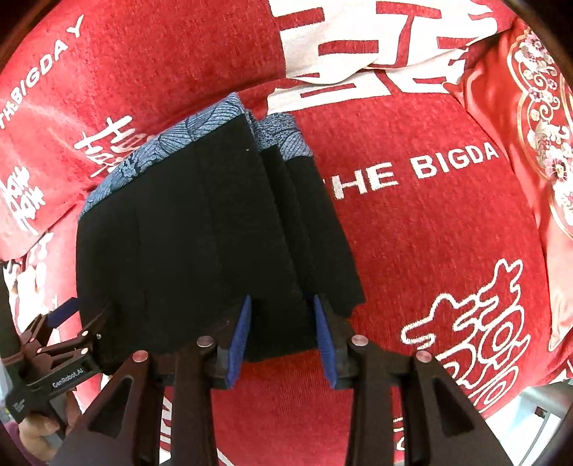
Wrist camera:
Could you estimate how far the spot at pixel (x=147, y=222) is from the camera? 15.1 cm.
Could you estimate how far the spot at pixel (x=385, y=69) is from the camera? 22.5 cm.
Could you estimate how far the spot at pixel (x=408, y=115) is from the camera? 19.7 cm.
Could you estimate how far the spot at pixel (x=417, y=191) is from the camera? 17.2 cm.
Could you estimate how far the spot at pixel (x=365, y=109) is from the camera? 21.0 cm.
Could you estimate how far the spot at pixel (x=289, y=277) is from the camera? 11.9 cm.
